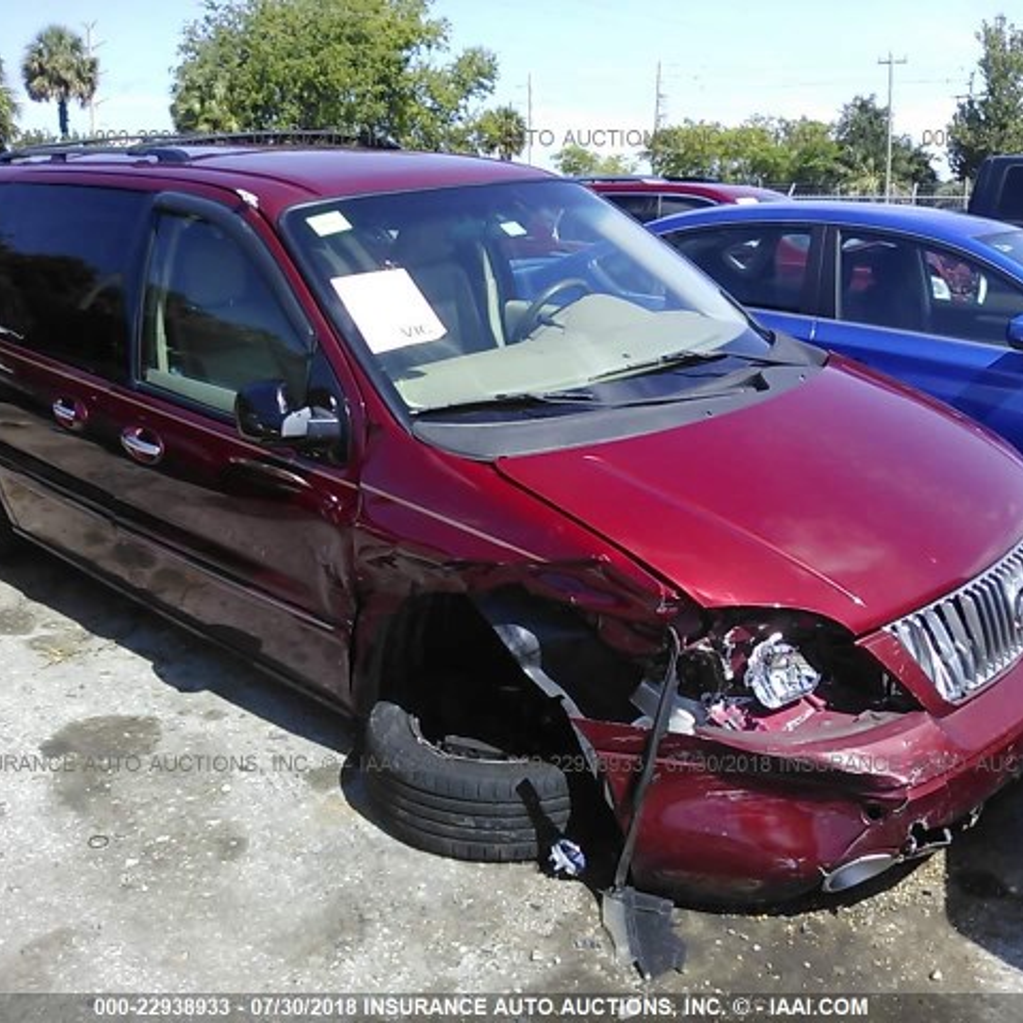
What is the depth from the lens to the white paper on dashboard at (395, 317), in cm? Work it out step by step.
Edges: (330, 281), (446, 333)
Physical size parallel to the image plane ≈ 37.1 cm
Apparent size = √((446 - 330)² + (333 - 281)²) = 127 px
Focal length ≈ 1140 px
Distance from the camera = focal length × physical size / apparent size = 1140 × 37.1 / 127 = 333.0 cm
